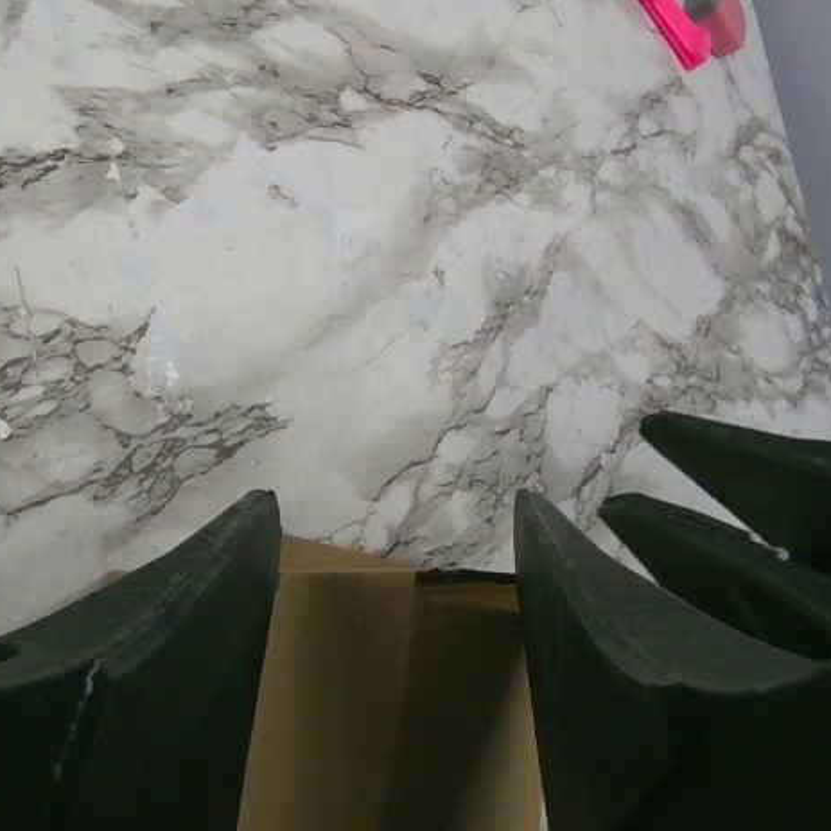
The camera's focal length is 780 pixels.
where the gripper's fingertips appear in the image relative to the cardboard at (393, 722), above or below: above
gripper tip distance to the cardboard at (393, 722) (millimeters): 43
